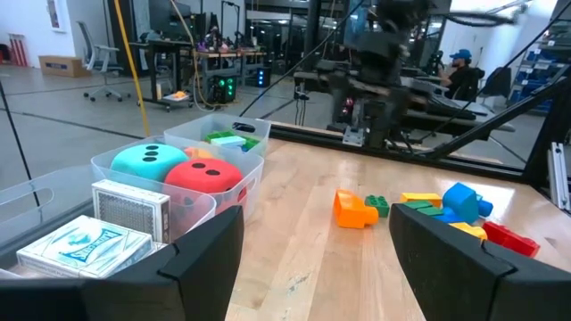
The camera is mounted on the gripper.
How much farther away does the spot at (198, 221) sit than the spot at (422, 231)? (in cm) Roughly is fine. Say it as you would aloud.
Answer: Twenty-five centimetres.
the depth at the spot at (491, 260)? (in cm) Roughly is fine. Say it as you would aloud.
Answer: Six centimetres.
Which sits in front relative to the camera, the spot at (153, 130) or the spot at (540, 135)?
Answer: The spot at (540, 135).
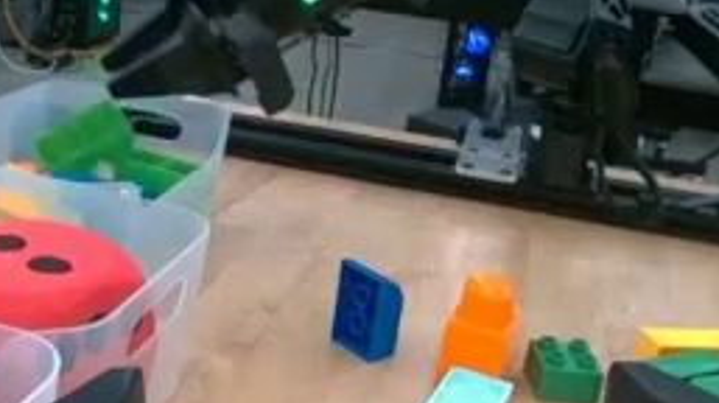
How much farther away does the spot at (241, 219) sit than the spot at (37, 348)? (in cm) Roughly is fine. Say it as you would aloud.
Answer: Thirty-five centimetres.
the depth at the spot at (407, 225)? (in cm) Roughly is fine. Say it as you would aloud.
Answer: Seventy-one centimetres.
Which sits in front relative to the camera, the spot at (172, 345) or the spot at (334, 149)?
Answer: The spot at (172, 345).
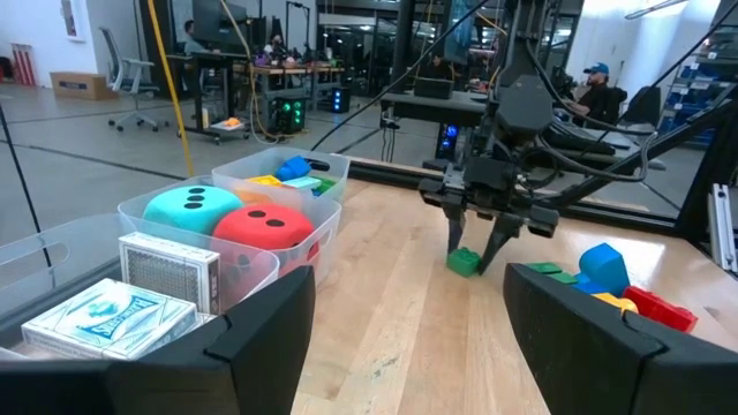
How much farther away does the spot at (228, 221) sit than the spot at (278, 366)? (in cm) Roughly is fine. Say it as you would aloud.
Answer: Twenty-nine centimetres.
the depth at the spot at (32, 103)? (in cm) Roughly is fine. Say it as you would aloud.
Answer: Four hundred five centimetres.
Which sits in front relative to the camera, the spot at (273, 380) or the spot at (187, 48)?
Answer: The spot at (273, 380).
